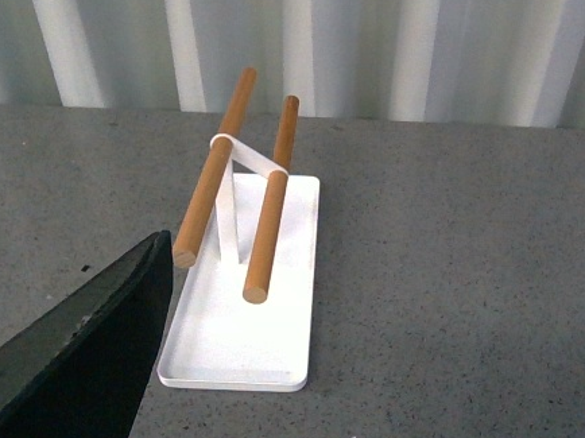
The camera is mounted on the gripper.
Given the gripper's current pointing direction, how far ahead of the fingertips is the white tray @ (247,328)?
217 mm
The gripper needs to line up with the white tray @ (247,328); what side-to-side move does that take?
left 81 mm
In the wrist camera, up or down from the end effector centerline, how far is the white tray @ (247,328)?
down 272 mm
